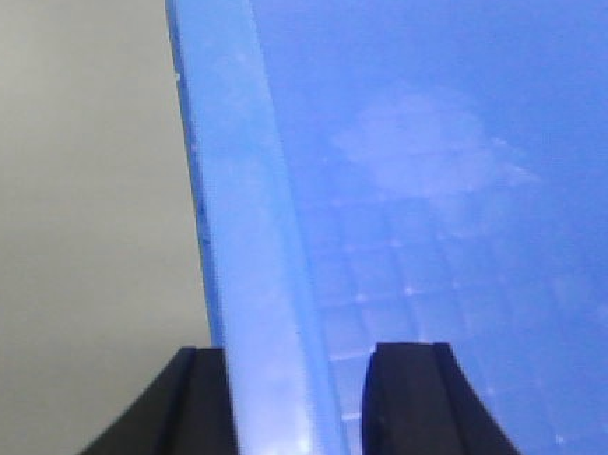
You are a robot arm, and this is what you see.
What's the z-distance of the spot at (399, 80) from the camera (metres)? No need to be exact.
Roughly 0.32 metres.
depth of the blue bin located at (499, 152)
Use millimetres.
Roughly 302 millimetres.
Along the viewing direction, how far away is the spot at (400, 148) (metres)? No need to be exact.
Roughly 0.30 metres.
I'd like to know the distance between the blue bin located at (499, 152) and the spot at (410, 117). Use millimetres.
Roughly 42 millimetres.
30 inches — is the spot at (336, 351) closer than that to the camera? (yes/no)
Yes.
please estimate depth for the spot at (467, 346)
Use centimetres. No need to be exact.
Roughly 27 centimetres.
